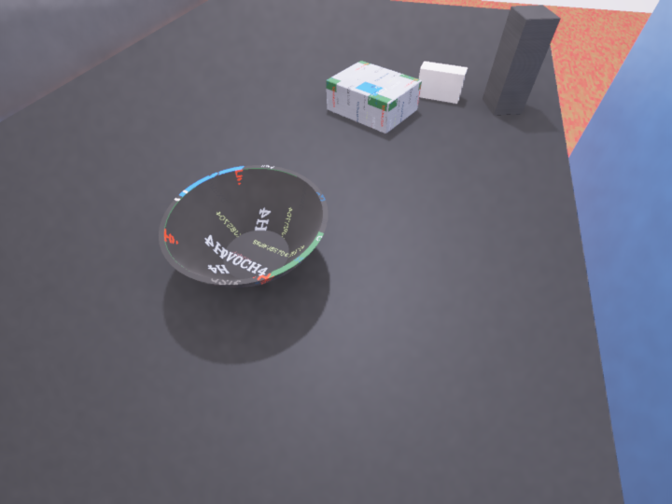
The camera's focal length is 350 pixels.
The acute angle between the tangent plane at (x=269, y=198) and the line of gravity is 36 degrees.
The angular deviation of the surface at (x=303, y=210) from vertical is 35 degrees.
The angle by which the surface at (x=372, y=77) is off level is 0 degrees.
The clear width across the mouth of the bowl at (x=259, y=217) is 13.6 centimetres.
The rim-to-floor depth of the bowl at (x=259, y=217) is 5.2 centimetres.
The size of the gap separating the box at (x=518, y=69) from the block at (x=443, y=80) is 3.3 centimetres.
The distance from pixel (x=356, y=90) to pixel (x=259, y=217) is 23.7 centimetres.
